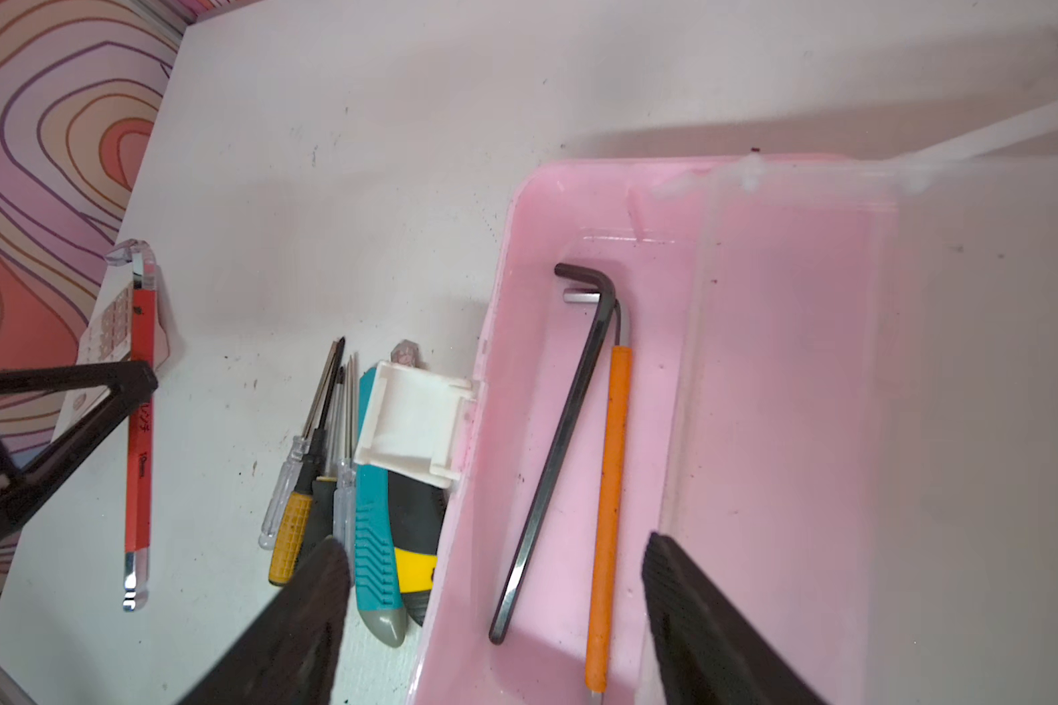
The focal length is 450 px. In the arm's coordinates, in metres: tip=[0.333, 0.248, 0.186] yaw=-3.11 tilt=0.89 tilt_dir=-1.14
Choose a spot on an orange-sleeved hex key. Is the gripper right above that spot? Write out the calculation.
Orange-sleeved hex key: pixel (608, 497)
Going straight down, the gripper lands at: (619, 505)
Gap right in the image ≈ -0.005 m
Gap up in the image ≈ 0.003 m
Image right, in the arm's axes = (cos(yaw), sin(yaw)) = (cos(-3.11), sin(-3.11)) = (-1.000, -0.032)
Image up, in the arm's axes = (-sin(yaw), cos(yaw)) = (0.032, -1.000)
Move = gap right × image right + gap up × image up = -0.005 × (-1.000, -0.032) + 0.003 × (0.032, -1.000) = (0.005, -0.003) m
New position = tip + move = (0.333, 0.248) + (0.005, -0.003) = (0.338, 0.245) m
Length of the move = √(0.005² + (-0.003)²) = 0.006 m
Lined up (within 0.02 m)? 0.006 < 0.02, so yes
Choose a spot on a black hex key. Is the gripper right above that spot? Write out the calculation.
Black hex key: pixel (559, 435)
Going straight down, the gripper lands at: (619, 505)
Gap right in the image ≈ -0.029 m
Gap up in the image ≈ 0.033 m
Image right, in the arm's axes = (cos(yaw), sin(yaw)) = (cos(-3.11), sin(-3.11)) = (-1.000, -0.032)
Image up, in the arm's axes = (-sin(yaw), cos(yaw)) = (0.032, -1.000)
Move = gap right × image right + gap up × image up = -0.029 × (-1.000, -0.032) + 0.033 × (0.032, -1.000) = (0.030, -0.032) m
New position = tip + move = (0.333, 0.248) + (0.030, -0.032) = (0.363, 0.216) m
Length of the move = √(0.030² + (-0.032)²) = 0.044 m
Lined up (within 0.02 m)? 0.044 ≥ 0.02, so no
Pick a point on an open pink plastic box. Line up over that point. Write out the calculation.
Open pink plastic box: pixel (521, 219)
Going straight down, the gripper lands at: (619, 505)
Gap right in the image ≈ -0.026 m
Gap up in the image ≈ 0.132 m
Image right, in the arm's axes = (cos(yaw), sin(yaw)) = (cos(-3.11), sin(-3.11)) = (-1.000, -0.032)
Image up, in the arm's axes = (-sin(yaw), cos(yaw)) = (0.032, -1.000)
Move = gap right × image right + gap up × image up = -0.026 × (-1.000, -0.032) + 0.132 × (0.032, -1.000) = (0.030, -0.131) m
New position = tip + move = (0.333, 0.248) + (0.030, -0.131) = (0.363, 0.117) m
Length of the move = √(0.030² + (-0.131)²) = 0.134 m
Lined up before moving (within 0.02 m)? 0.134 ≥ 0.02, so no
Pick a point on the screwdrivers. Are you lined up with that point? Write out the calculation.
Screwdrivers: pixel (295, 517)
Going straight down, the gripper lands at: (619, 505)
Gap right in the image ≈ -0.218 m
Gap up in the image ≈ -0.011 m
Image right, in the arm's axes = (cos(yaw), sin(yaw)) = (cos(-3.11), sin(-3.11)) = (-1.000, -0.032)
Image up, in the arm's axes = (-sin(yaw), cos(yaw)) = (0.032, -1.000)
Move = gap right × image right + gap up × image up = -0.218 × (-1.000, -0.032) + (-0.011) × (0.032, -1.000) = (0.218, 0.018) m
New position = tip + move = (0.333, 0.248) + (0.218, 0.018) = (0.551, 0.266) m
Length of the move = √(0.218² + 0.018²) = 0.219 m
Lined up (within 0.02 m)? 0.219 ≥ 0.02, so no
